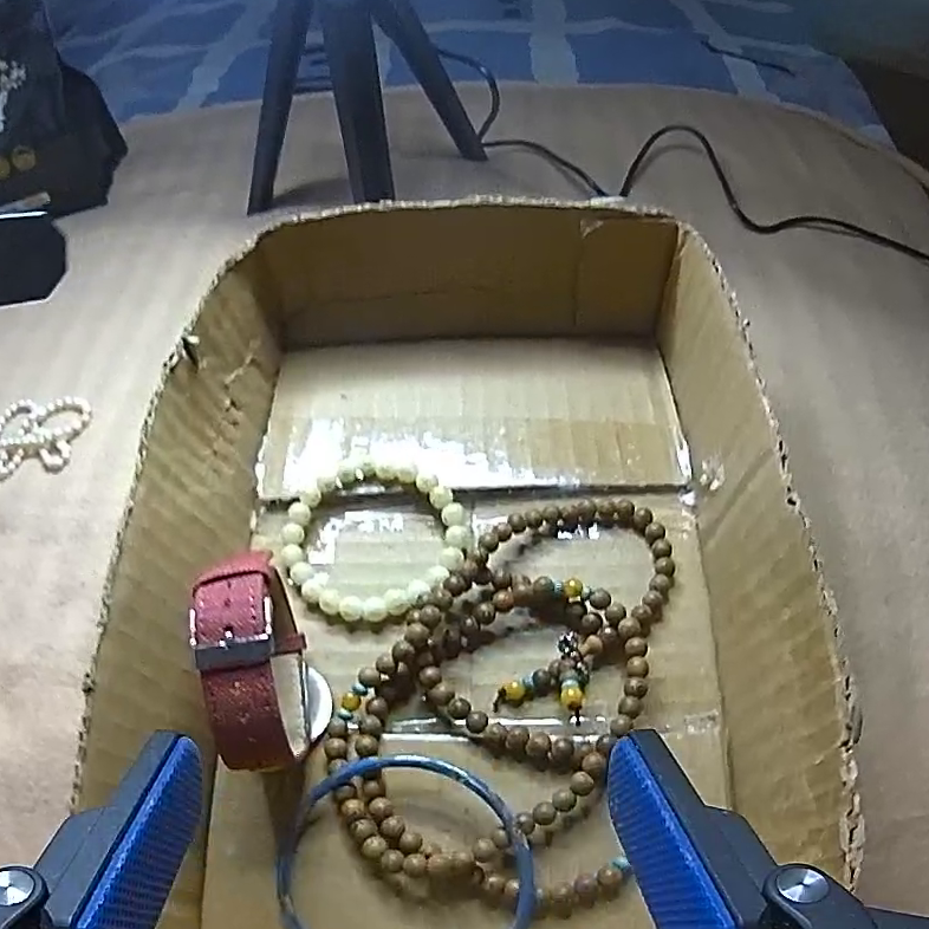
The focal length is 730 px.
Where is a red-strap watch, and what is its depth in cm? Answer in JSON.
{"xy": [245, 642], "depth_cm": 17.0}
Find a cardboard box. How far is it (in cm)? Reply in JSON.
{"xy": [540, 349], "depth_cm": 27.7}
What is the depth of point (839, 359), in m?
0.27
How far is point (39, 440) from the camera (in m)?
0.29
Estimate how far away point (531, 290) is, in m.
0.27
